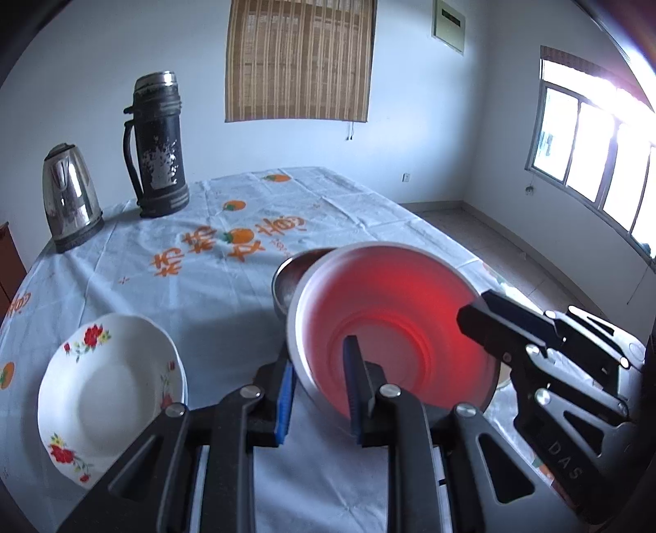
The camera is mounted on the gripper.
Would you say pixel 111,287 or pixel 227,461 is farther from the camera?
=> pixel 111,287
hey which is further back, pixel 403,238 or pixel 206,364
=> pixel 403,238
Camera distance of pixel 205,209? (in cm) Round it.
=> 50 cm
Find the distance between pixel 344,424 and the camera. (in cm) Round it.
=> 9 cm
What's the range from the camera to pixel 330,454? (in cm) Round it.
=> 16 cm
